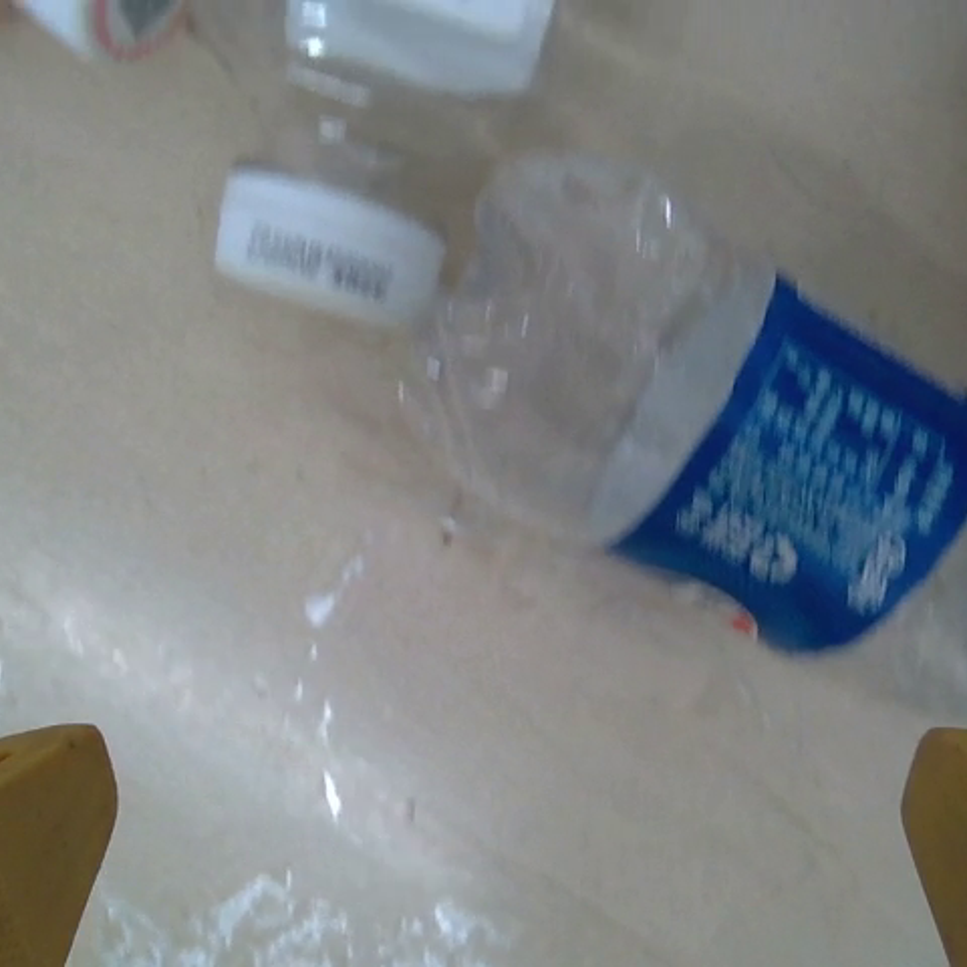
Query: In this image, should the gripper shift left or right to widen the gap between itself and the crushed blue-labelled bottle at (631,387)?
Result: Left
Query: Does a 3 cm forward stroke of the gripper carry the fingertips past the crushed blue-labelled bottle?
Result: Nope
